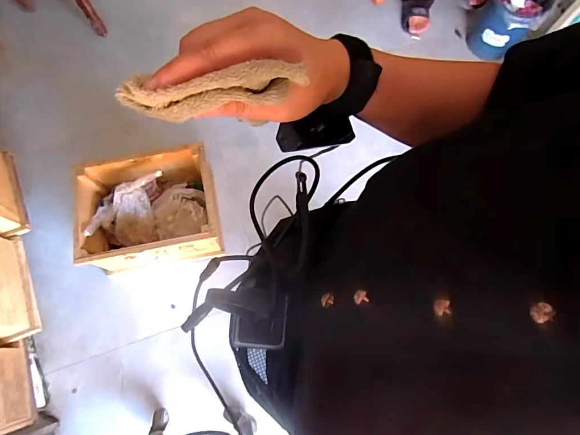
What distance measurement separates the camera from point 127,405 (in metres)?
1.198

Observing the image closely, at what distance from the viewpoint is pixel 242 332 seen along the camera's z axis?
33.3 centimetres

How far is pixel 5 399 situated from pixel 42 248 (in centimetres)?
48.4

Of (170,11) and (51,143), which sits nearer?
(51,143)

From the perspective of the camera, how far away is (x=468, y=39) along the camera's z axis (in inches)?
67.26

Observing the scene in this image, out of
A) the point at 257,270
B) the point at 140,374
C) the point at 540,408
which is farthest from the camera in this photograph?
the point at 140,374

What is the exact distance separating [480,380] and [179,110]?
263 mm

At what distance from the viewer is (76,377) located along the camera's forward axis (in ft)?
3.927

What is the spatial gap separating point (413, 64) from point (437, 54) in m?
1.670

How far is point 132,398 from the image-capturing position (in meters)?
1.202

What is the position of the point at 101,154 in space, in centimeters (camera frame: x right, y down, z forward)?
(-75.5, -25.2, 147.0)

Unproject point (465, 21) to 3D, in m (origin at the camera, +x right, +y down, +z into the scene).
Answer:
(0.754, -0.845, 1.650)

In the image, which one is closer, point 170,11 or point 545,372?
point 545,372

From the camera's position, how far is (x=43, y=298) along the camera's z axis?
1219 millimetres

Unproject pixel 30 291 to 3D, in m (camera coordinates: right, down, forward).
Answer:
(-0.802, 0.228, 1.127)

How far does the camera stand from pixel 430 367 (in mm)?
278

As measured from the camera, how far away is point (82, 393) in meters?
1.186

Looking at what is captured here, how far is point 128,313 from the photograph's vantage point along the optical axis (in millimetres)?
1279

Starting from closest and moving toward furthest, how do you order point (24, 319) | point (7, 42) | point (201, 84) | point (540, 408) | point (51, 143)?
point (201, 84) → point (540, 408) → point (24, 319) → point (51, 143) → point (7, 42)

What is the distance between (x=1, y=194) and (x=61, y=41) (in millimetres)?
858

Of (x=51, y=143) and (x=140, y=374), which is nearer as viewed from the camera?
(x=140, y=374)

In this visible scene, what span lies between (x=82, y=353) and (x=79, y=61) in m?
1.283

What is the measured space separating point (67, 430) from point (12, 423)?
0.708 ft
